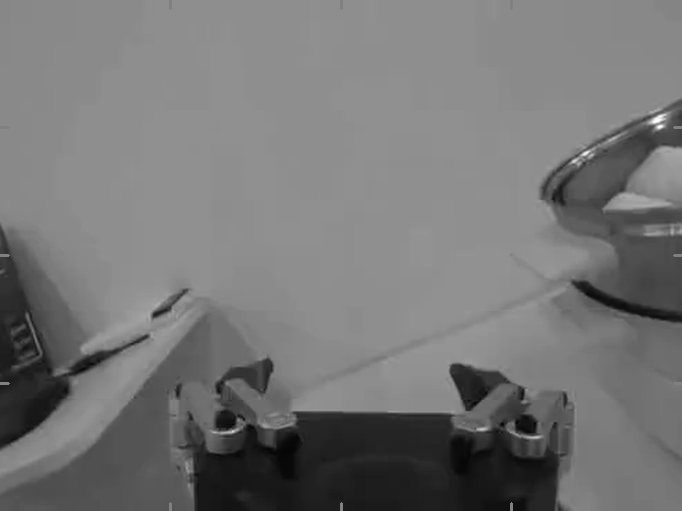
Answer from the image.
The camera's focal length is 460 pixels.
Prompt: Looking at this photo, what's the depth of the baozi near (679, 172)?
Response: By my estimate, the baozi near (679, 172) is 386 mm from the camera.

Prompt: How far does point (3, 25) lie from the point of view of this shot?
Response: The scene depth at point (3, 25) is 640 mm.

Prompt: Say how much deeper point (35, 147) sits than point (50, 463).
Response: The range offset of point (35, 147) beyond point (50, 463) is 286 mm.

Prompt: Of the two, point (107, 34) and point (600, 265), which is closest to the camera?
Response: Of point (107, 34) and point (600, 265), the one in front from the camera's view is point (600, 265).

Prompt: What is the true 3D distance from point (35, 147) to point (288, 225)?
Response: Measured point to point, point (35, 147) and point (288, 225) are 398 mm apart.

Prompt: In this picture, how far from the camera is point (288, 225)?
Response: The z-distance from the camera to point (288, 225) is 683 mm.

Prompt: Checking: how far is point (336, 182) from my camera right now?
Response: In this image, the depth of point (336, 182) is roughly 661 mm.

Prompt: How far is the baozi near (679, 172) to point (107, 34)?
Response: The distance from the baozi near (679, 172) to point (107, 34) is 700 mm.

